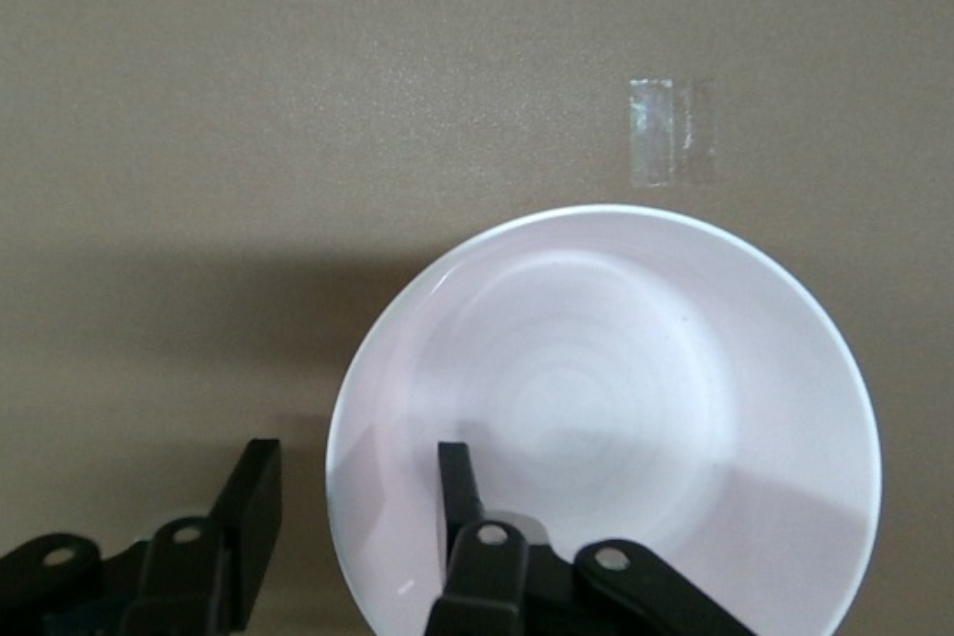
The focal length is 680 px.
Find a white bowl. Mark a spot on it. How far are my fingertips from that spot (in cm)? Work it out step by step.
Where the fingertips would meet: pixel (356, 479), depth ≈ 16.4 cm
White bowl: pixel (645, 386), depth ≈ 18.6 cm
Ahead = object depth − fingertip depth = 18.6 − 16.4 = 2.2 cm
Right of the fingertips ≈ 7.8 cm
Down from the fingertips ≈ -1.7 cm
Total distance = √(ahead² + right² + down²) = √(2.2² + 7.8² + (-1.7)²) = 8.3 cm
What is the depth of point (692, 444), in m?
0.18
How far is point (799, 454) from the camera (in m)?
0.16
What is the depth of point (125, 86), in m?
0.19
